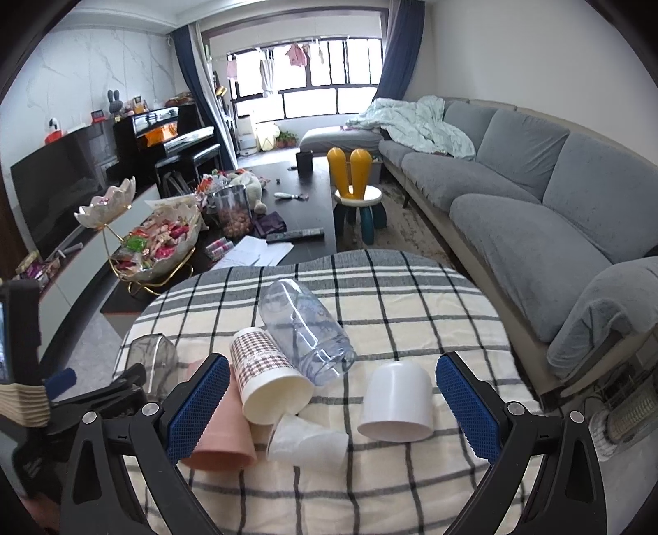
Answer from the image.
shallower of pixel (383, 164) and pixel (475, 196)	Pixel (475, 196)
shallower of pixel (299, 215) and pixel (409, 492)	Pixel (409, 492)
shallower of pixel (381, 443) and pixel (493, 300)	Pixel (381, 443)
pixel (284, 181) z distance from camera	109.9cm
